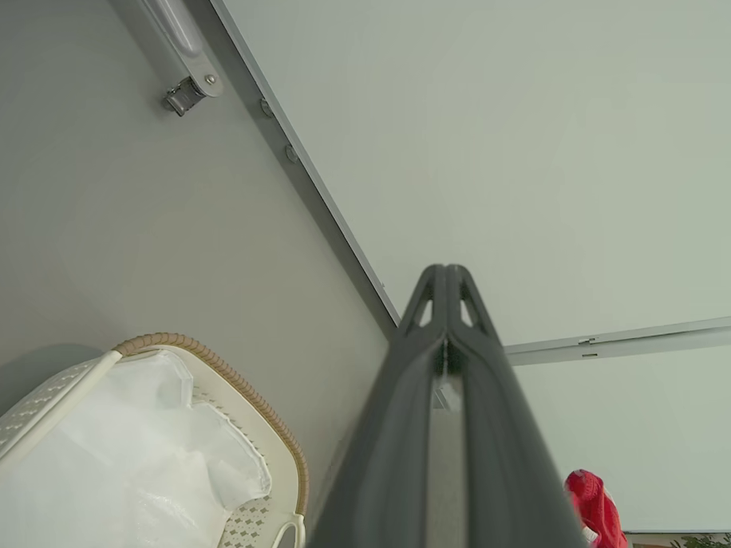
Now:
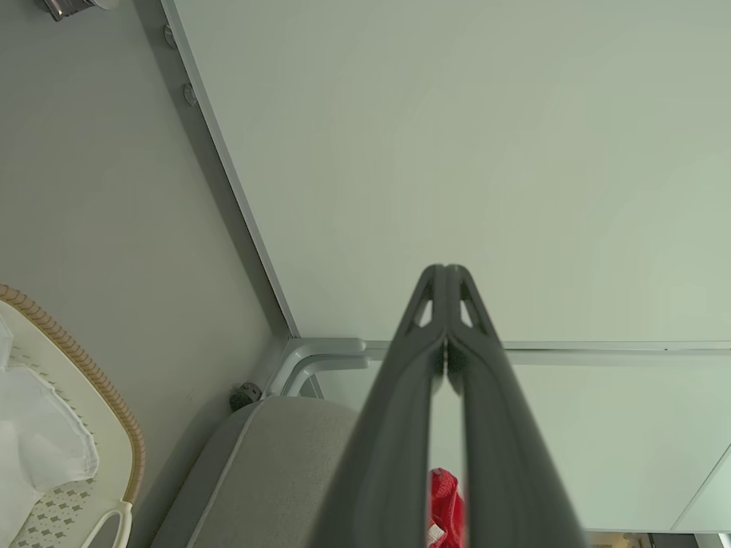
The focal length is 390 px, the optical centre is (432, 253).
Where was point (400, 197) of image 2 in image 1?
[490, 201]
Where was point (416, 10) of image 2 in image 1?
[472, 18]
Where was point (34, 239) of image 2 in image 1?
[195, 297]
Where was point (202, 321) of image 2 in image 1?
[333, 348]
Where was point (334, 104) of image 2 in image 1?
[413, 127]
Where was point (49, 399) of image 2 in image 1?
[227, 428]
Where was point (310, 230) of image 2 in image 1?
[411, 250]
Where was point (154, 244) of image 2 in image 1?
[284, 286]
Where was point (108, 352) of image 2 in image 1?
[263, 384]
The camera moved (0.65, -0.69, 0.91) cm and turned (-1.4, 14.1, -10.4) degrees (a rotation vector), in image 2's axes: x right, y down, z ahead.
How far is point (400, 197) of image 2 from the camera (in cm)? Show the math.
Match in image 1: (490, 201)
Lens distortion: small
With the camera's turn undone = (490, 201) rotated by (1.4, -14.1, 10.4) degrees = (403, 194)
Shift in x = 403 − 400 = 3 px, too small to triangulate
Depth ≈ 69.9 cm
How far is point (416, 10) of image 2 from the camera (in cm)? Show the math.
Match in image 1: (472, 18)
Lens distortion: small
With the camera's turn undone = (472, 18) rotated by (1.4, -14.1, 10.4) degrees = (419, 9)
Shift in x = 419 − 416 = 3 px, too small to triangulate
Depth ≈ 53.6 cm
